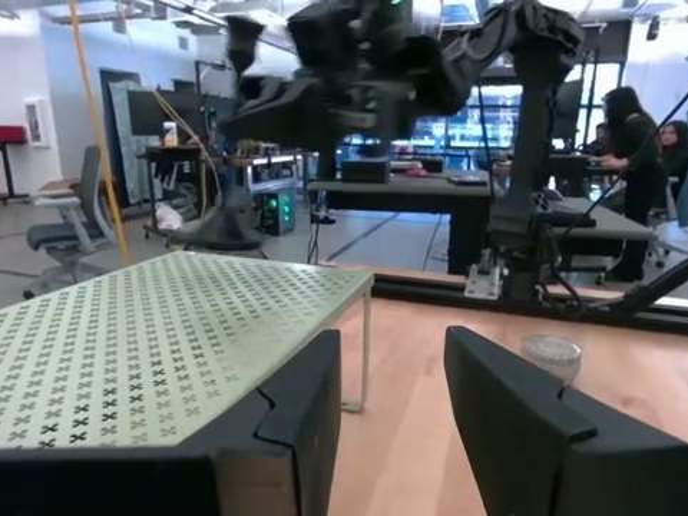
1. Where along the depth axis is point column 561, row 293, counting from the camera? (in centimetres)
73.3
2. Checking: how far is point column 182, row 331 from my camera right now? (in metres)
0.292
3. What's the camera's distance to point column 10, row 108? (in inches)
201.4
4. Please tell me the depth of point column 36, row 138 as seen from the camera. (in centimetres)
516.6
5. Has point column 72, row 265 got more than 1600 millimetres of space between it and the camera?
yes
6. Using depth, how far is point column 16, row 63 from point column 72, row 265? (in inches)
126.7
